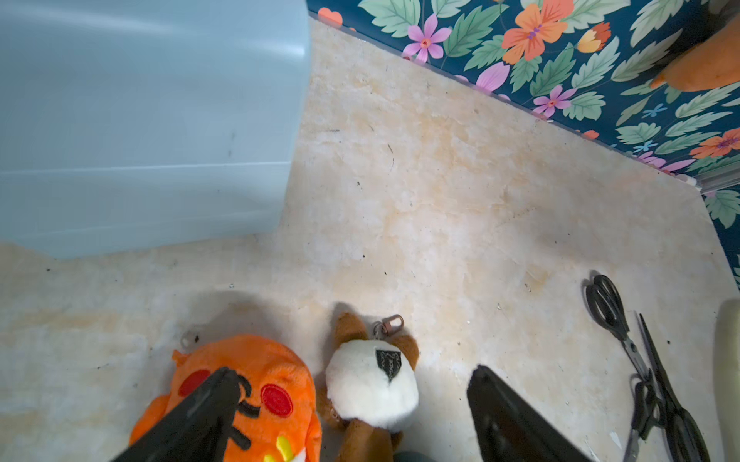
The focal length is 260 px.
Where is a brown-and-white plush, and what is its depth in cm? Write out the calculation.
Position in the image: (368, 397)
Edges: (326, 382), (416, 406)
Size in the image = sqrt((416 - 326)^2 + (406 - 382)^2) = 93 px
Actual size: about 6.7 cm
Depth = focal length * actual size / size in the image = 260 * 6.7 / 93 = 18.7 cm
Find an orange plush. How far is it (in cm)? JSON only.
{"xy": [276, 419], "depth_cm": 13.4}
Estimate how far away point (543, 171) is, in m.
0.38
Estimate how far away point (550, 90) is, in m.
0.42
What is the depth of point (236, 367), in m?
0.14
